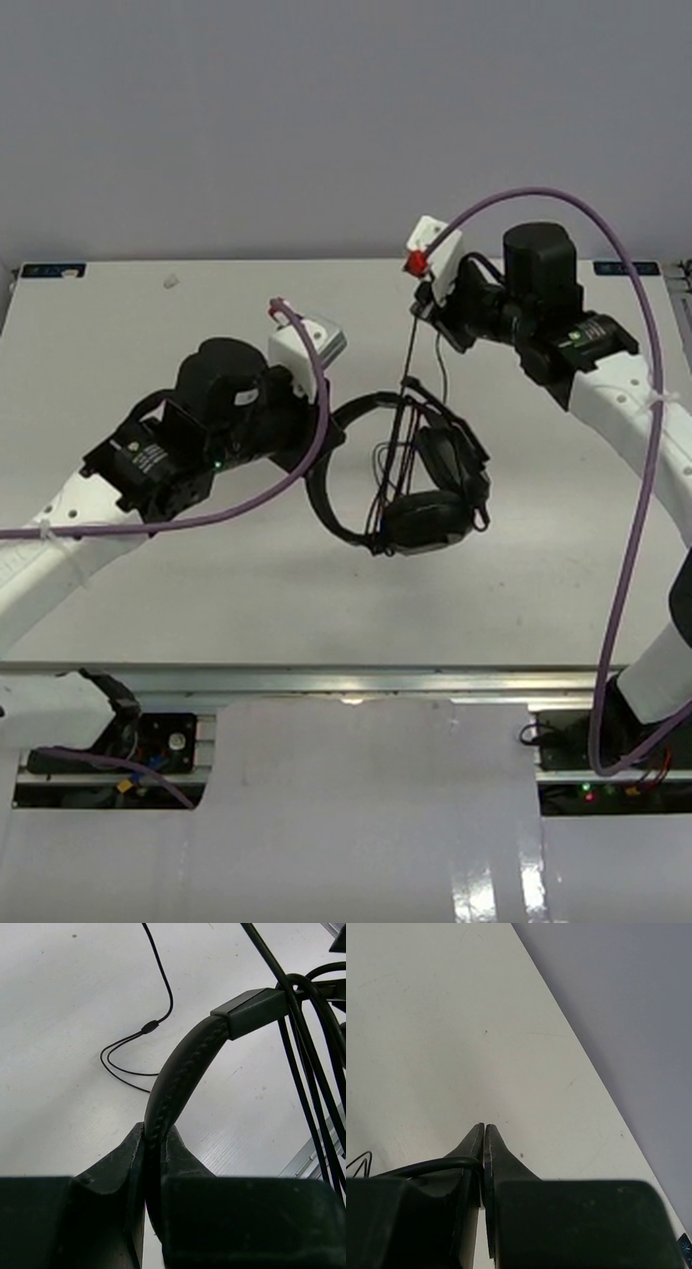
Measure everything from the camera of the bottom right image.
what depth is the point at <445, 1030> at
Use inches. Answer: It's 17.1 in away.
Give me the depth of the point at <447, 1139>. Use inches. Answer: The depth is 15.3 in.
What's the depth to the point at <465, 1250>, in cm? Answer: Somewhere near 6.8 cm.
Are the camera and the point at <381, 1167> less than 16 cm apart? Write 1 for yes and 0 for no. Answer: 0
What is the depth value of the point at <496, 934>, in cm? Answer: Looks like 53.5 cm.
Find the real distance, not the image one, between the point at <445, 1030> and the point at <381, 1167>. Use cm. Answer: Just about 22.2 cm.
